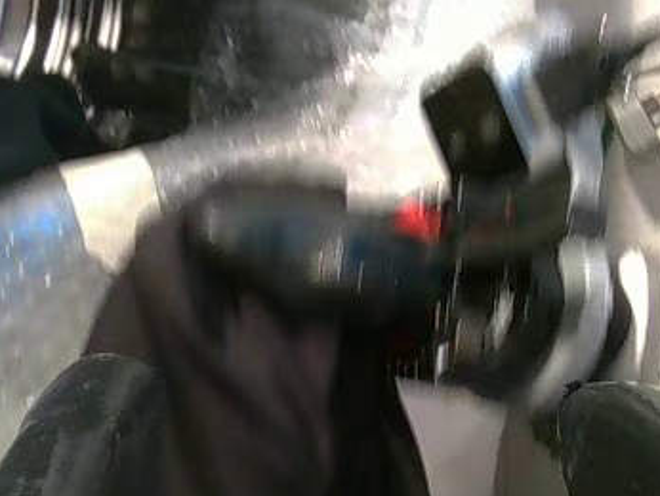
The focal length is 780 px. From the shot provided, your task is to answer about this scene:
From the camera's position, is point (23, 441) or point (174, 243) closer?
point (23, 441)

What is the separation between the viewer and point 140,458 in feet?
0.262

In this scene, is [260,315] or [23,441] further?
[260,315]

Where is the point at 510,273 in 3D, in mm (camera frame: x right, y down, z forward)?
(50, 8, 219)

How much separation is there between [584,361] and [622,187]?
0.313 m

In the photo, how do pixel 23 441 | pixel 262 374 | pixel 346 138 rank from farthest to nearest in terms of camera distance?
pixel 346 138 > pixel 262 374 > pixel 23 441

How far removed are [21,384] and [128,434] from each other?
0.201 metres

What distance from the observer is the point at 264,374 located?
186 millimetres

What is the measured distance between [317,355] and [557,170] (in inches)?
3.87

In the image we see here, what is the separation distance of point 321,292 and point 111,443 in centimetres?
11.8

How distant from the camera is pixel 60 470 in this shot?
66mm

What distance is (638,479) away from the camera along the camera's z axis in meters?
0.081

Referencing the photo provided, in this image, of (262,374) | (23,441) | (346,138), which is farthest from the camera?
(346,138)

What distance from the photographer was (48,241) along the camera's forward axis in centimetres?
26.0

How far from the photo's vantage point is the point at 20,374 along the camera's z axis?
0.255 m

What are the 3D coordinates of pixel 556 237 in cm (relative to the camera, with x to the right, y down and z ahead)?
(6.3, -0.3, 22.0)

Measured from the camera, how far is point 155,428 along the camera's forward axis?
9.0cm

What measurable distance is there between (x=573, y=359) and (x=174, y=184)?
0.159 m

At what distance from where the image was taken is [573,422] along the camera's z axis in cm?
10.0

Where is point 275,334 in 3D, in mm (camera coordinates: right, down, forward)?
(-14, 22, 190)

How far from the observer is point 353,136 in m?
0.340

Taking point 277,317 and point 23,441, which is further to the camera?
point 277,317
